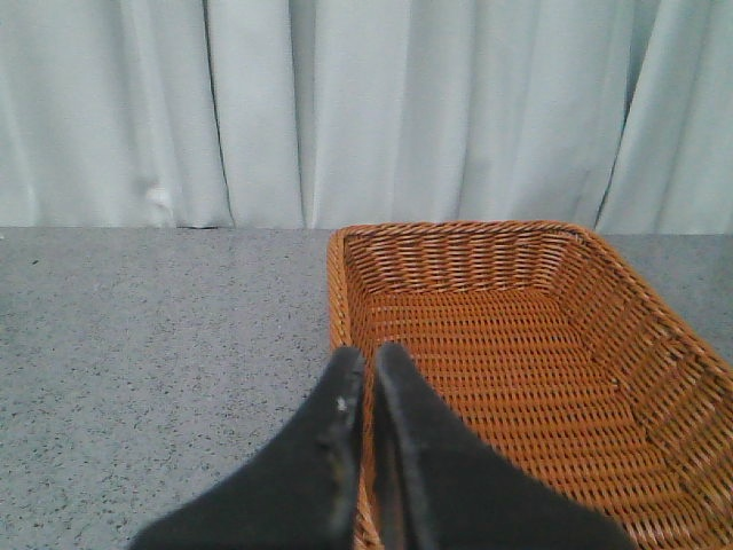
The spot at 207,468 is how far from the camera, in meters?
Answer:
It's about 0.35 m away.
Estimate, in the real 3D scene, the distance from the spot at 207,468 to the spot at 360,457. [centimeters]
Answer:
roughly 32 cm
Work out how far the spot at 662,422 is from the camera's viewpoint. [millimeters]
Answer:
The camera is 360 mm from the spot at 662,422.
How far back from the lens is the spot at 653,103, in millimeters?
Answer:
The spot at 653,103 sits about 591 mm away.
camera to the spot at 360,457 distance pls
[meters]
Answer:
That's 0.07 m.
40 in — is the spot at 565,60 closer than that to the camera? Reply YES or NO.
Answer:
YES
